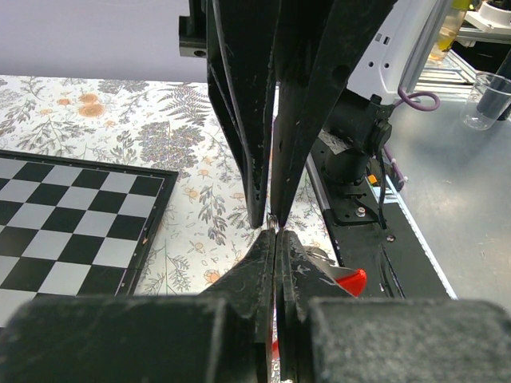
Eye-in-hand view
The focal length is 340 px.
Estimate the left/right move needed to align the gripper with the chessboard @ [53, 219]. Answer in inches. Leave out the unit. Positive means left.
10.3
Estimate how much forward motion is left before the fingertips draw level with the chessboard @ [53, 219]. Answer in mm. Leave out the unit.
146
